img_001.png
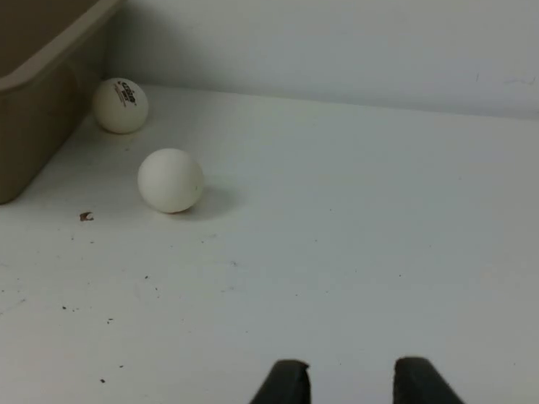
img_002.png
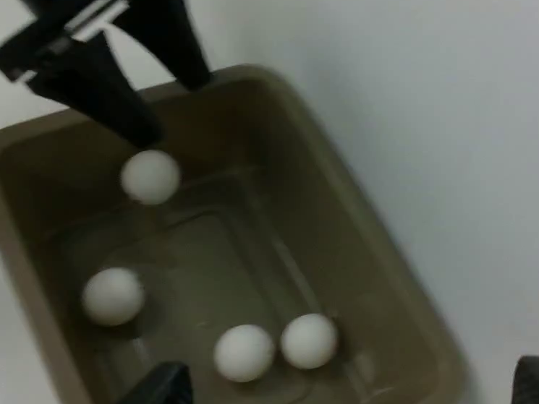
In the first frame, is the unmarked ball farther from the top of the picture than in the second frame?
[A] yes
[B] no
[B] no

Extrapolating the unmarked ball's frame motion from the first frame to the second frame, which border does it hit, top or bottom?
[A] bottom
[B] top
[A] bottom

